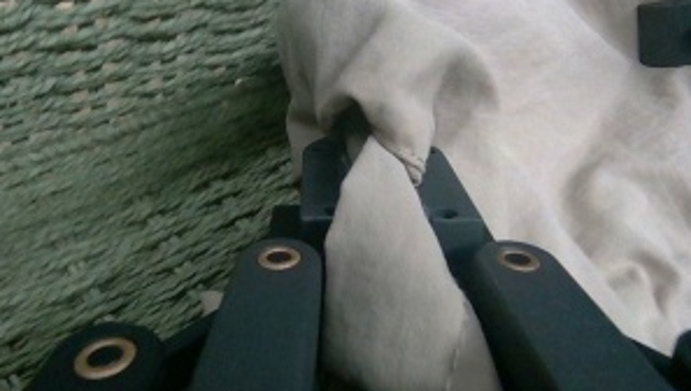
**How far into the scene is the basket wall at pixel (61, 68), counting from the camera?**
147 millimeters.

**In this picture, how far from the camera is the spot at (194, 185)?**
180 millimeters.

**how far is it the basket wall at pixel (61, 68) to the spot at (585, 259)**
159 millimeters.

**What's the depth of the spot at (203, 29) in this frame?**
170 millimeters.

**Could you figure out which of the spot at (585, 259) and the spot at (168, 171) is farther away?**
The spot at (168, 171).

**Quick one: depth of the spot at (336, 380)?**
74 millimeters.

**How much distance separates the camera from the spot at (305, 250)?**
77 millimeters.

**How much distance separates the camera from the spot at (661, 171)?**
170 millimeters.

